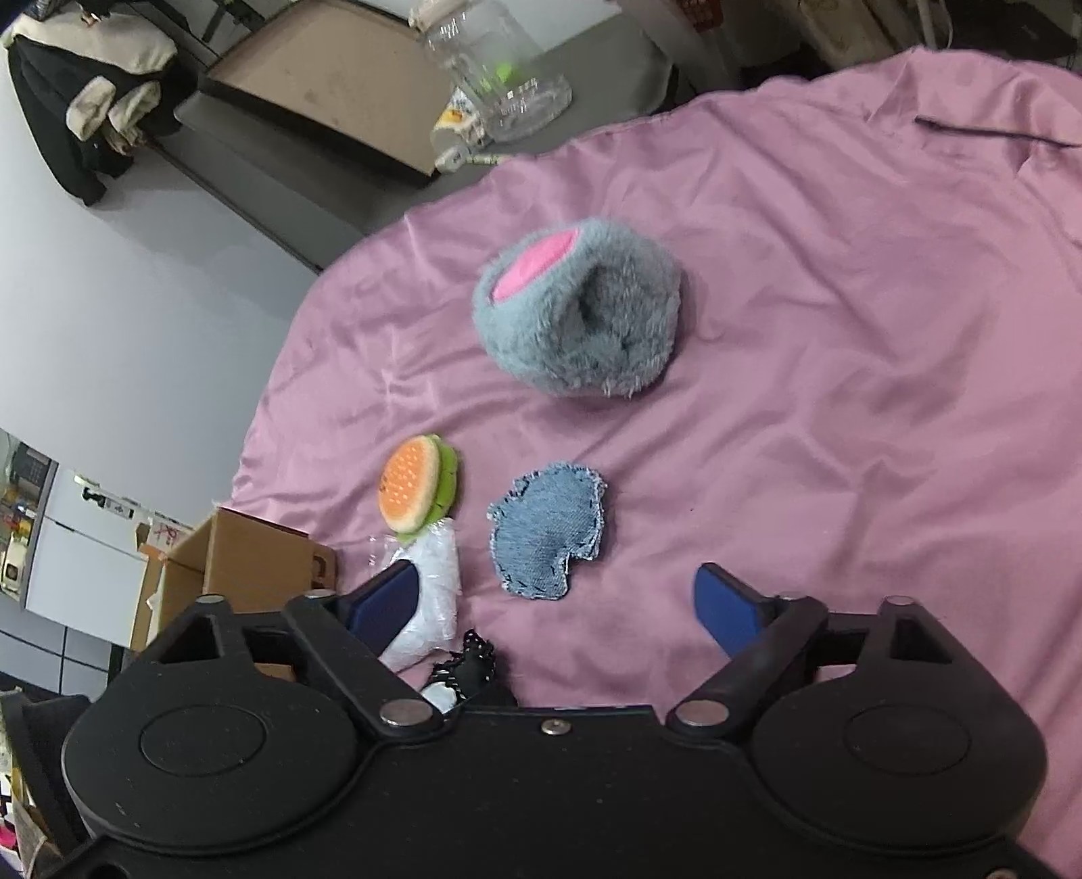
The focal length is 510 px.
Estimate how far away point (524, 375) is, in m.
0.22
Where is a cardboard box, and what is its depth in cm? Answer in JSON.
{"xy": [257, 562], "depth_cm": 26.6}
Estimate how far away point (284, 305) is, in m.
1.41
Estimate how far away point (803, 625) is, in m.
0.08
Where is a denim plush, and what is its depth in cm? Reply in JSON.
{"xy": [550, 517], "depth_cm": 21.3}
